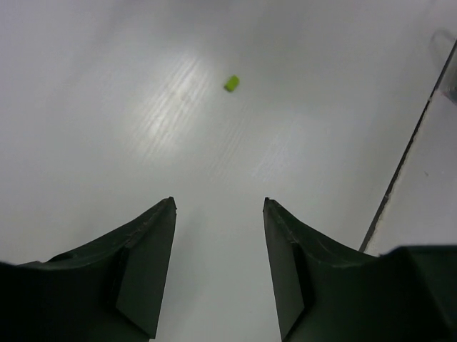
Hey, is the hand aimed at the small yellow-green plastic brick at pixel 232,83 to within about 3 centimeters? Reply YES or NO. NO
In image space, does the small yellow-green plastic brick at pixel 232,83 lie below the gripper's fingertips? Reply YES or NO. NO.
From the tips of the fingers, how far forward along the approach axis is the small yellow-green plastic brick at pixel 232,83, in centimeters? About 20 centimeters, forward only.
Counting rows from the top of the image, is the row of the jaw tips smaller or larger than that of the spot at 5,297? The row number is smaller for the jaw tips.
